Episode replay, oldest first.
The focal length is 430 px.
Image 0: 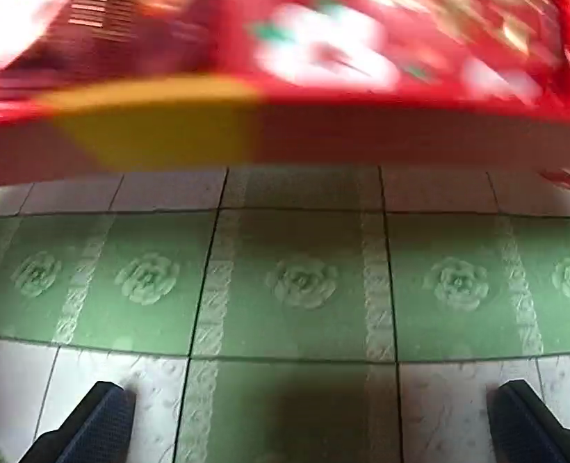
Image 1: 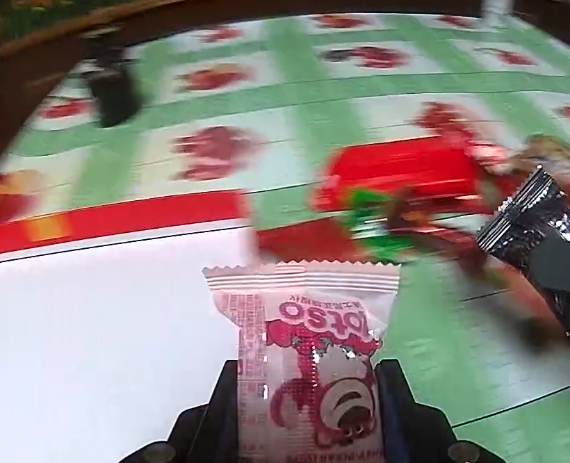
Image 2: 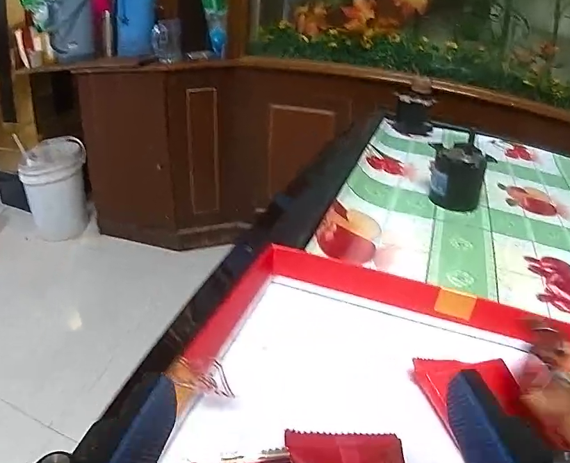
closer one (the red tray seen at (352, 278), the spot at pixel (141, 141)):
the red tray seen at (352, 278)
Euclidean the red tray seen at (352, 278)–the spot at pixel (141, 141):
140 cm
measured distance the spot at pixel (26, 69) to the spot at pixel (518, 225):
187 cm
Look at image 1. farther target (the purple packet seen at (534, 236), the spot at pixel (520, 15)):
the spot at pixel (520, 15)
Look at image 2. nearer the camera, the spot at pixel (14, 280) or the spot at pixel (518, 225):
the spot at pixel (518, 225)
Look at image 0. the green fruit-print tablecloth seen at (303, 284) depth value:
14 cm
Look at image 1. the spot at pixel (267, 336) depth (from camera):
11 cm
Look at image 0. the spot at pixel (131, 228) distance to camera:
16 cm
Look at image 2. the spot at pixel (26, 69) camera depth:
150 cm
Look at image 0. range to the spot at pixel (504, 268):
14 cm
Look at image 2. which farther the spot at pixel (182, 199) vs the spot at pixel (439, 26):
the spot at pixel (182, 199)
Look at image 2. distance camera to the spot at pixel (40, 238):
173 cm
